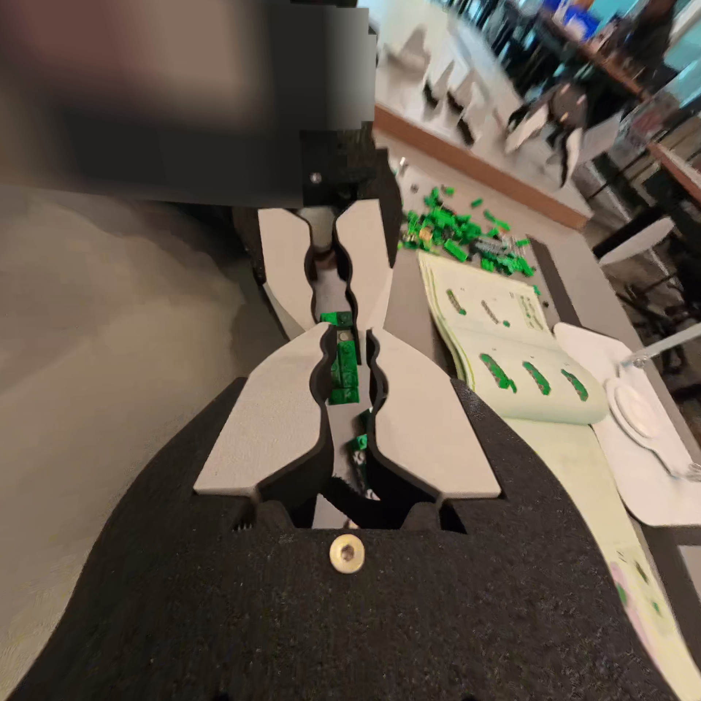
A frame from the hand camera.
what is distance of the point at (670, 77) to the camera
244.1 centimeters from the camera.

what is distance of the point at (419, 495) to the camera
6.5 centimeters from the camera.

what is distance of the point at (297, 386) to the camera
9.0 centimeters from the camera.

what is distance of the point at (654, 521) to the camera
27.7 centimeters from the camera.

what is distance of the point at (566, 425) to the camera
29.3 centimeters from the camera.

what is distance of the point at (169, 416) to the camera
16.6 centimeters from the camera.

